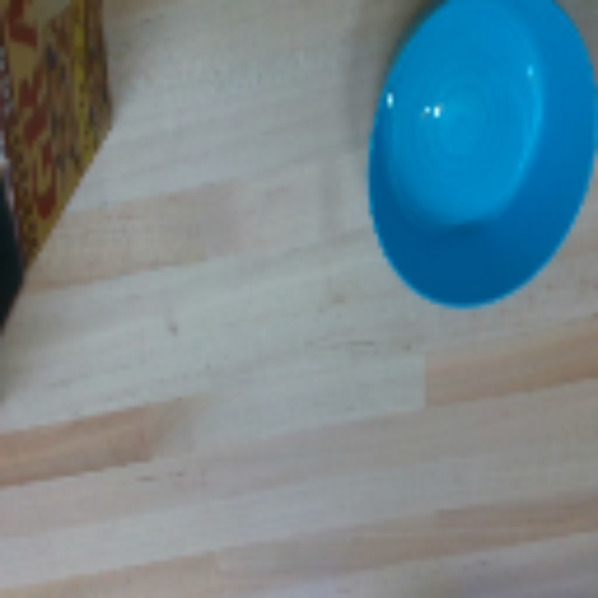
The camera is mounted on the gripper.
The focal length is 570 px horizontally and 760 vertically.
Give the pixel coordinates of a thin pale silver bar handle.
This image doesn't seem to have a thin pale silver bar handle in it.
Say the depth of the blue bowl seen at (488, 147). Give it in m.
0.373m.
